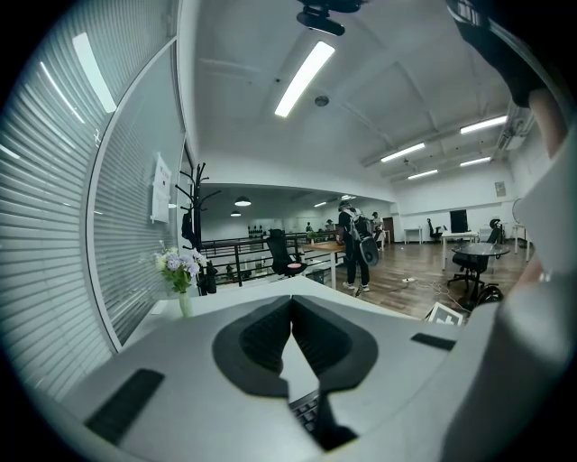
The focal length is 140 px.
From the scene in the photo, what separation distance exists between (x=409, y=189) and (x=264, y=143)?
5.64 m

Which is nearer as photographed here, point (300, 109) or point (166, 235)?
point (166, 235)

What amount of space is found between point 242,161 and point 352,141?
3010mm

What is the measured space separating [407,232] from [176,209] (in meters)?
7.23

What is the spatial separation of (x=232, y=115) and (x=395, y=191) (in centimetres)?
632.4

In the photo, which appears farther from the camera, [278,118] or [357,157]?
[357,157]

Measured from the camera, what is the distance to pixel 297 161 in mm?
3090

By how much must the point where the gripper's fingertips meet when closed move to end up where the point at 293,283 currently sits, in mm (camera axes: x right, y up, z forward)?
(22, -309, 775)

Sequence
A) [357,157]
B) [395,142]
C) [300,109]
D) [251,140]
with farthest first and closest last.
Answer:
[357,157] → [395,142] → [251,140] → [300,109]

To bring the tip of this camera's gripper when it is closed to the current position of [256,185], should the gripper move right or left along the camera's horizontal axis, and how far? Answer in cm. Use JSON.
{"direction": "left", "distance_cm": 68.3}

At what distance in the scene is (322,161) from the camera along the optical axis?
11.289ft

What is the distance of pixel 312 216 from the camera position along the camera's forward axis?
5.36 m

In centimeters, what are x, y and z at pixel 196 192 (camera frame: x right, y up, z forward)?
(-76.4, 31.4, 98.3)

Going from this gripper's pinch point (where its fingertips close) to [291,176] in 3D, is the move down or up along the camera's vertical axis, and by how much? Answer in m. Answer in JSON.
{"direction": "up", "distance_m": 1.305}

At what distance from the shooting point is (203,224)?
4.40 metres

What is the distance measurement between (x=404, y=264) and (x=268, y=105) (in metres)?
4.67

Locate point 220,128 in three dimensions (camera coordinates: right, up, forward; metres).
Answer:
(-1.434, 2.133, 2.274)

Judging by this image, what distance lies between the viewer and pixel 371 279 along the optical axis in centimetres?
237.5

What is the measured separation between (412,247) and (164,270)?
256.89 inches

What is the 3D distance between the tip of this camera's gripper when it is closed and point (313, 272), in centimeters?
276.2

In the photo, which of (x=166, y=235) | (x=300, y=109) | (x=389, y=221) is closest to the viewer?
(x=166, y=235)

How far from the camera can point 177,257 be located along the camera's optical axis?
427mm

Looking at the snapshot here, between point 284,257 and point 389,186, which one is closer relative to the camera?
point 284,257

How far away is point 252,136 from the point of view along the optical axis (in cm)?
259.4

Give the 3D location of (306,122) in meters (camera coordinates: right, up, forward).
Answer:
(0.384, 2.435, 2.574)

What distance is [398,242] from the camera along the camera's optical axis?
5.13 metres

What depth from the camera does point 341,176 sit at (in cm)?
374.5
